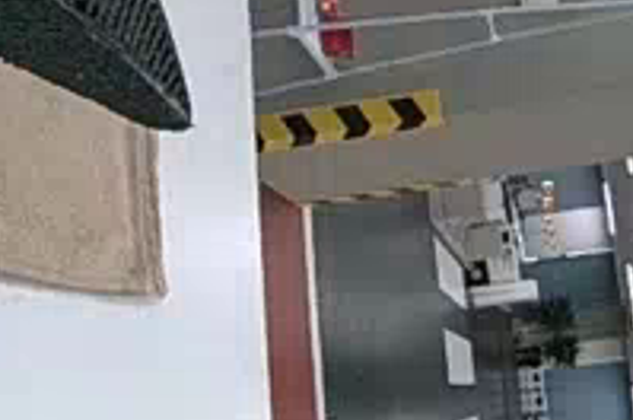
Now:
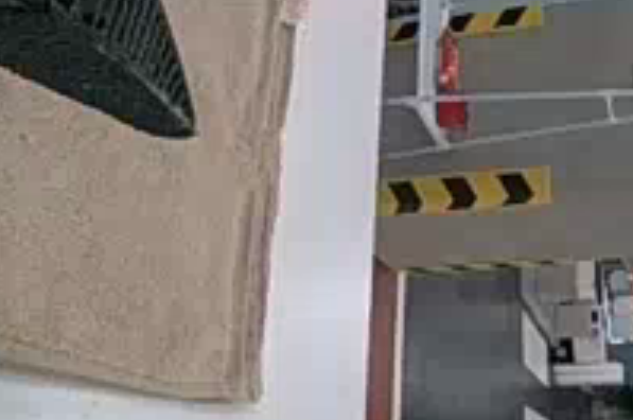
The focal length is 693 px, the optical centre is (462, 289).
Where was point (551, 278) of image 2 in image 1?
[459, 202]
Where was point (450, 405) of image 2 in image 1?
[369, 336]
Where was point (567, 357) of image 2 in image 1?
[483, 279]
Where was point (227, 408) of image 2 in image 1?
[135, 301]
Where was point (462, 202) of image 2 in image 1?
[357, 130]
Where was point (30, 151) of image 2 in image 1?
out of view
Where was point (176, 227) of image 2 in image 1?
[68, 150]
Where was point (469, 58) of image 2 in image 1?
out of view
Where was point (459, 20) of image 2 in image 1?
out of view
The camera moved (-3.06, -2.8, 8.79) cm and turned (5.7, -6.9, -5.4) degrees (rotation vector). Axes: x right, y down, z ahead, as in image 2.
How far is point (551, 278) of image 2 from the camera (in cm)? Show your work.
Same point in image 1: (459, 202)
Lens distortion: small
With the camera's turn undone = (459, 202) rotated by (-5.7, 6.9, 5.4) degrees = (547, 275)
Shift in x = 547 - 551 = -4 px, too small to triangulate
Depth by eye: about 731.8 cm
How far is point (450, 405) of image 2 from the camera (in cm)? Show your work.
Same point in image 1: (369, 336)
Lens distortion: small
With the camera's turn undone = (369, 336) rotated by (-5.7, 6.9, 5.4) degrees = (445, 400)
Shift in x = 445 - 450 = -5 px, too small to triangulate
Depth by eye: about 408.6 cm
